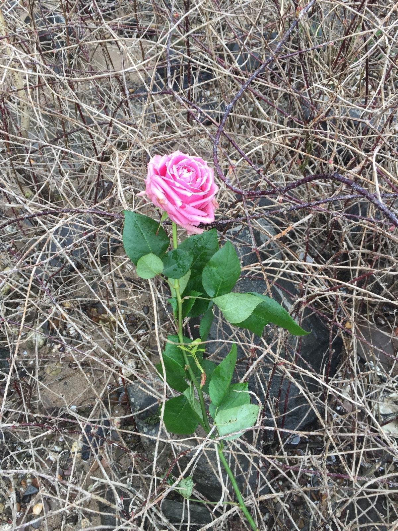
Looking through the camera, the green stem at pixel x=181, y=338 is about 694 millimetres away.
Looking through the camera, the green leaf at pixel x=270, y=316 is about 677 millimetres away.
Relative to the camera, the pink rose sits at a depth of 628 millimetres.
